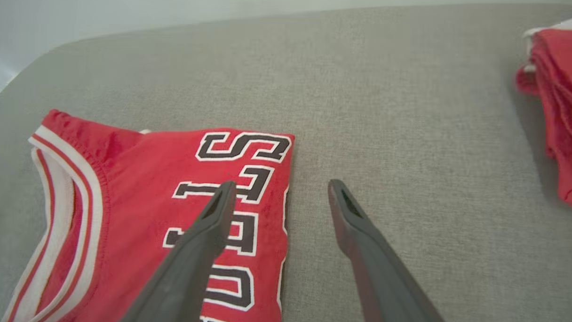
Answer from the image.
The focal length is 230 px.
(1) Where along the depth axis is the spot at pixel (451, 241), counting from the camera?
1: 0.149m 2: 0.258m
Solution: 1
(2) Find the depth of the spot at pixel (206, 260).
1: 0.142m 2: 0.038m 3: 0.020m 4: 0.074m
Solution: 4
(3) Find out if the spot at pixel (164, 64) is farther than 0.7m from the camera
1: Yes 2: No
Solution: 2
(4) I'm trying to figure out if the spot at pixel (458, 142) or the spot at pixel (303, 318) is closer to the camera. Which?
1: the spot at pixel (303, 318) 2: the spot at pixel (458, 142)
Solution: 1
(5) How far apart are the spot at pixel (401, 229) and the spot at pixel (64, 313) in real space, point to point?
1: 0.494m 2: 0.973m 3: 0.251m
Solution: 3
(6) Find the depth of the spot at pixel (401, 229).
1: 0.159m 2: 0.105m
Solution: 1
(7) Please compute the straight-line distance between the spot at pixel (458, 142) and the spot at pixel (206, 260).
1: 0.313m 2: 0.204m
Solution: 2
